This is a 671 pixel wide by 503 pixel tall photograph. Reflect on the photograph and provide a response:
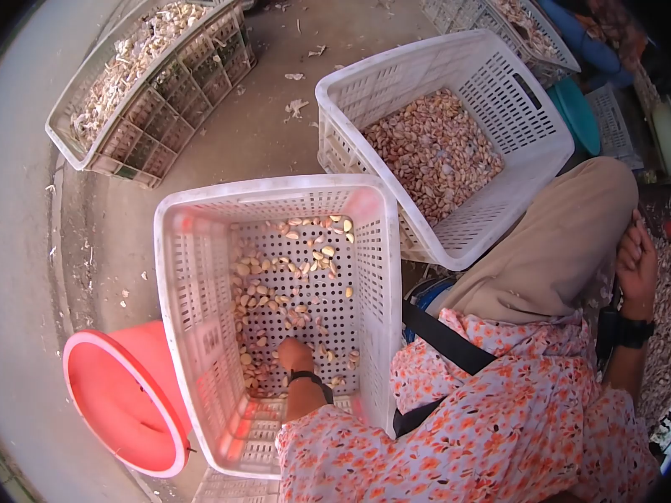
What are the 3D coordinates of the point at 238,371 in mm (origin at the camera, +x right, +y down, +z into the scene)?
(-257, 316, 593)

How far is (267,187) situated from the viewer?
0.338 metres

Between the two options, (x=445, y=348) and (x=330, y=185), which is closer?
(x=445, y=348)

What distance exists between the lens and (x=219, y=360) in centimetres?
49.1

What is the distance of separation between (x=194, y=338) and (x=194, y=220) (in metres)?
0.217

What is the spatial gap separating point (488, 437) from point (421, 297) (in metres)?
0.434

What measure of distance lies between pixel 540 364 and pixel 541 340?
34 millimetres

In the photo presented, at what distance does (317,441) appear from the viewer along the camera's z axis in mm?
231

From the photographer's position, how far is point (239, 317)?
2.024 ft

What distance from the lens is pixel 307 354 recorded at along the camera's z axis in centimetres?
53.4

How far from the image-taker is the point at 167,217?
335 millimetres

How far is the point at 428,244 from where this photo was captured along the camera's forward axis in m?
0.353

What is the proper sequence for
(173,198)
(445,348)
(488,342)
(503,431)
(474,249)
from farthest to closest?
(474,249) > (173,198) > (445,348) > (488,342) > (503,431)

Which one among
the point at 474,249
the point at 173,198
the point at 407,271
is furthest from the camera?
the point at 407,271

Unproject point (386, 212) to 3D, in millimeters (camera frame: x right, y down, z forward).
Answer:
(70, -54, 346)

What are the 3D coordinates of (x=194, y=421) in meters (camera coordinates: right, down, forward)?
(-0.248, 0.298, 0.332)

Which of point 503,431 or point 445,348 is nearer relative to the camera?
point 503,431

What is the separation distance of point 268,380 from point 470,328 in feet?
1.879

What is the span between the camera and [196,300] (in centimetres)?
42.7

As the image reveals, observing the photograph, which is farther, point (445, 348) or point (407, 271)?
point (407, 271)

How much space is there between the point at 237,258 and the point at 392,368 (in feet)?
1.496

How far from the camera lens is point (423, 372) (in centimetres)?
28.0

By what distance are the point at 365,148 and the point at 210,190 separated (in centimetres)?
22.5
